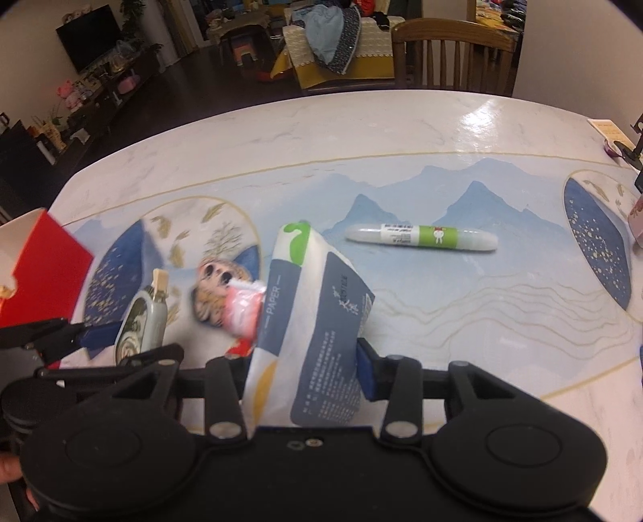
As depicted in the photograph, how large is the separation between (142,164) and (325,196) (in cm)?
34.3

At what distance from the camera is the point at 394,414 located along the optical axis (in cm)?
6.4

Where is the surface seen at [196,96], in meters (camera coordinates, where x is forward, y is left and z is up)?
(2.214, 1.076, 1.618)

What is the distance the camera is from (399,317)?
9.15 inches

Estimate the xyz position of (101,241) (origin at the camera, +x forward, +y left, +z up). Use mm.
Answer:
(347, 305, 48)

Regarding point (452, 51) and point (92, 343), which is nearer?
point (92, 343)

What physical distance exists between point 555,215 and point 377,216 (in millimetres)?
213

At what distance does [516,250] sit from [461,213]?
68 millimetres

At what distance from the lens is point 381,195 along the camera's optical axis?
0.30 m

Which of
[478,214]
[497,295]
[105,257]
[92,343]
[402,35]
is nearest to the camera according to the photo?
[92,343]

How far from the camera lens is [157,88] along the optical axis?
8.827 ft

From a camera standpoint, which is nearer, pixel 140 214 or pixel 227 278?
pixel 227 278

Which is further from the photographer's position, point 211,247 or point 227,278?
point 211,247

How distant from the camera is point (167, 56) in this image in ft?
10.06

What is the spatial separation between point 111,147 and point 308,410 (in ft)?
9.83

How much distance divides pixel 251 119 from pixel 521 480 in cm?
50.3

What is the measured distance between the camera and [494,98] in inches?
15.02

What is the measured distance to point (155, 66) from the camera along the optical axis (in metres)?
2.87

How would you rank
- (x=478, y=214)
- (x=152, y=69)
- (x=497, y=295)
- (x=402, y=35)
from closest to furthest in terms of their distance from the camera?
1. (x=497, y=295)
2. (x=478, y=214)
3. (x=402, y=35)
4. (x=152, y=69)

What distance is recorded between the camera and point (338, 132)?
367 mm

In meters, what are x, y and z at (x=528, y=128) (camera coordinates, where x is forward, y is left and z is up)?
(0.333, -0.329, 0.225)

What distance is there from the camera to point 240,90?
2.07m

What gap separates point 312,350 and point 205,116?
234.3 cm
